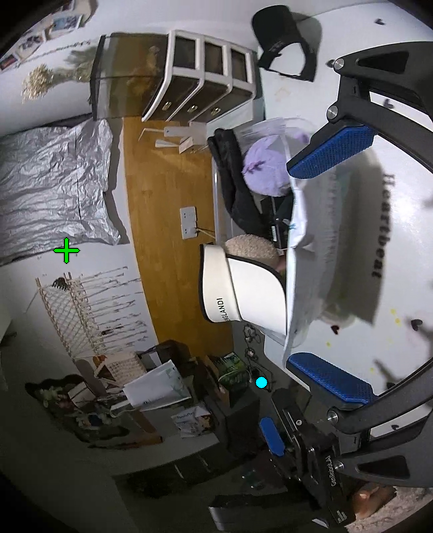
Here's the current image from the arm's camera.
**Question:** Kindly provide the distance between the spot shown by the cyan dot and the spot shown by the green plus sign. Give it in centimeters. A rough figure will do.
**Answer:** around 147 centimeters

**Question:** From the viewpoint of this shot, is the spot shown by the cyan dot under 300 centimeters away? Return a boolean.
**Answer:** true

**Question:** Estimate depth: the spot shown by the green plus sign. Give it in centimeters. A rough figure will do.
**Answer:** around 78 centimeters

